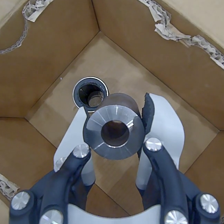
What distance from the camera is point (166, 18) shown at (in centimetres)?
15.4

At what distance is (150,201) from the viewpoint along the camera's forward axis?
79 millimetres

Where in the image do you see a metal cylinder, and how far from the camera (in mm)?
[114, 132], 111 mm

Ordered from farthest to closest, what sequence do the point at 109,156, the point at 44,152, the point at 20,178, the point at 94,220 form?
the point at 44,152
the point at 20,178
the point at 109,156
the point at 94,220

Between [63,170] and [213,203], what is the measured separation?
0.069 meters

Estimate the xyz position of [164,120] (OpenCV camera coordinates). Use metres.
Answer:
(0.030, 0.005, 0.095)

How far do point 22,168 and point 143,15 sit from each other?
0.717 feet

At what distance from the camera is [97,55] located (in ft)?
1.002

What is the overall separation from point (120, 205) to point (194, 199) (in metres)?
0.249

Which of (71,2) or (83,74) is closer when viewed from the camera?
(71,2)

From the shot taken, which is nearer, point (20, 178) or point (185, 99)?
point (20, 178)

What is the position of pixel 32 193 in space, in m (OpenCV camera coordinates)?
(-0.036, 0.037, 0.076)

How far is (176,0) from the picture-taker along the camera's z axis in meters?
0.141

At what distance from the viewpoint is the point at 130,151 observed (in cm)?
10.5

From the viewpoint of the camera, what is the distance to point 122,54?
0.989 feet

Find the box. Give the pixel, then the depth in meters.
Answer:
(8, 81), 0.215 meters

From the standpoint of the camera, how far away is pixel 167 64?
0.225 metres

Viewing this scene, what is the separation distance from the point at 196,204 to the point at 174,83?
0.714 feet

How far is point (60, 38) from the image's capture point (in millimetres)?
234
